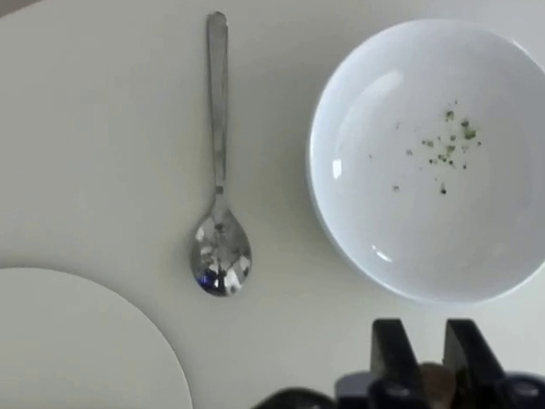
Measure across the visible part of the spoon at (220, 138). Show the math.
Actual size ≈ 18.8 cm
Edges: (220, 12), (220, 296)
Size in the image = 296 - 12 = 284 px
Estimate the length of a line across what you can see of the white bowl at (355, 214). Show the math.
Actual size ≈ 18.0 cm
Edges: (343, 61), (544, 263)
Size in the image = √((544 - 343)² + (263 - 61)²) = 285 px
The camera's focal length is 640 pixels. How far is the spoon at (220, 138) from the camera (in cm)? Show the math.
Depth = focal length × actual size / size in the image = 640 × 18.8 / 284 = 42.4 cm
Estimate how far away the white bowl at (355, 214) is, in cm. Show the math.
Depth = focal length × actual size / size in the image = 640 × 18.0 / 285 = 40.4 cm
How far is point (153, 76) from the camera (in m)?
0.41
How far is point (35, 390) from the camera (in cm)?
39.2
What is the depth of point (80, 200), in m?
0.41
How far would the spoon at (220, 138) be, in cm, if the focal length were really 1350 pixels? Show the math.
Depth = focal length × actual size / size in the image = 1350 × 18.8 / 284 = 89.4 cm
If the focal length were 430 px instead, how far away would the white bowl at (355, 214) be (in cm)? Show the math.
Depth = focal length × actual size / size in the image = 430 × 18.0 / 285 = 27.2 cm
